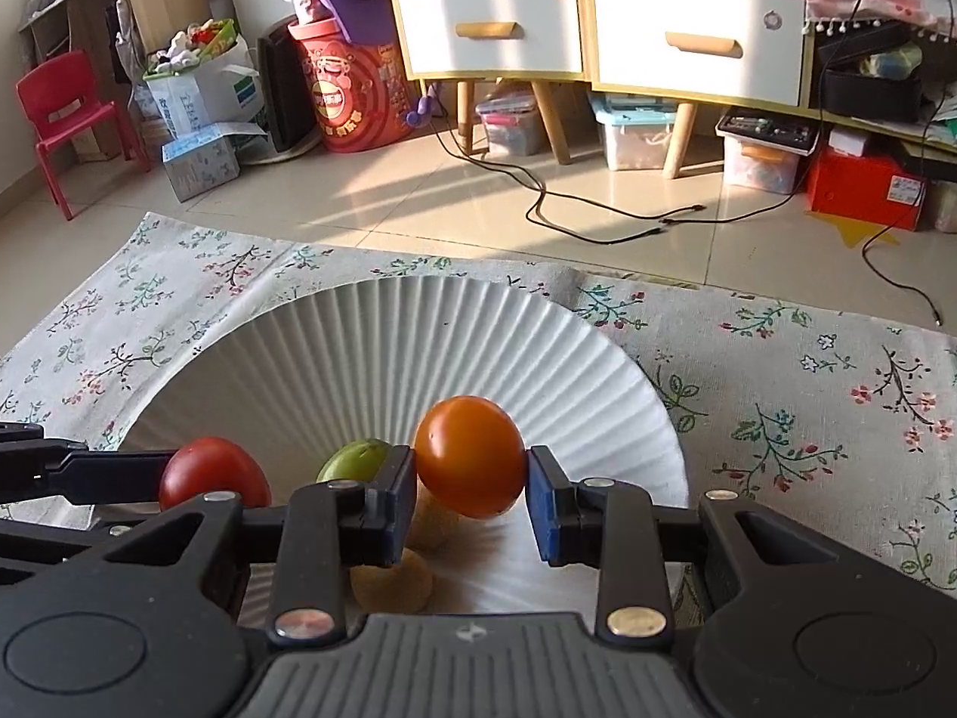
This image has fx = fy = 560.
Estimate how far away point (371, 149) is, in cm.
127.5
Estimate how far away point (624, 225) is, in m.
0.90
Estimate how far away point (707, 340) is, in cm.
23.7
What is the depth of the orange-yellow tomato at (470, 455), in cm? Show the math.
Physical size ≈ 3.1 cm
Edge pixels: (470, 396), (470, 516)
Apparent size = 516 - 396 = 120 px
Depth = focal length · physical size / apparent size = 560 · 3.1 / 120 = 14.5 cm
